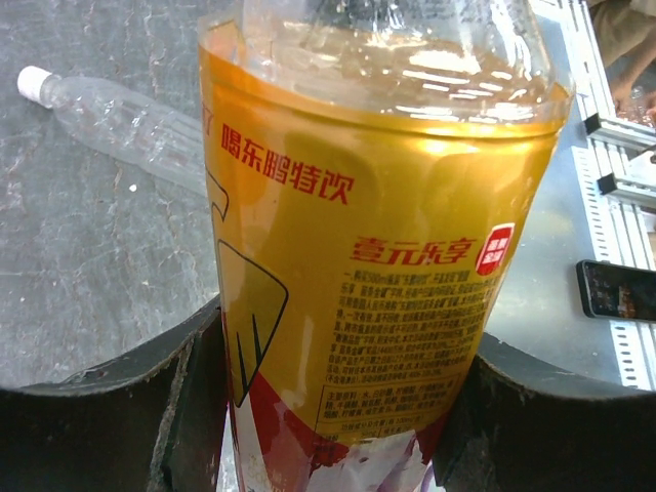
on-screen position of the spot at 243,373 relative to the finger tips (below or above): Below
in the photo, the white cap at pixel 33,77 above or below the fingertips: Above
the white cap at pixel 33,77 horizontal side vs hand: Left
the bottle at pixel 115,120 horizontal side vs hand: Left
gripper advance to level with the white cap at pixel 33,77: 27.2 centimeters
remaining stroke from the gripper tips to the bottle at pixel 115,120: 25.5 centimeters
